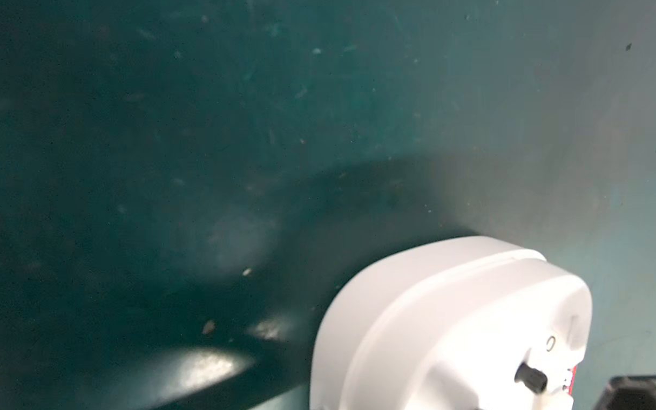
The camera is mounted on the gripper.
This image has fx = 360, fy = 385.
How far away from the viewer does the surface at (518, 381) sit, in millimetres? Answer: The depth is 91 millimetres.
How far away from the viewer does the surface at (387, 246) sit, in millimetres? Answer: The depth is 106 millimetres.
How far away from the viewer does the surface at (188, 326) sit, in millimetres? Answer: The depth is 85 millimetres.
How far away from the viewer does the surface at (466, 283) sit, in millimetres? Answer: The depth is 90 millimetres.
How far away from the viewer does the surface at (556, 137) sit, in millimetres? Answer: The depth is 134 millimetres.
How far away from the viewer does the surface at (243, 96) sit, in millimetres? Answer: The depth is 79 millimetres.
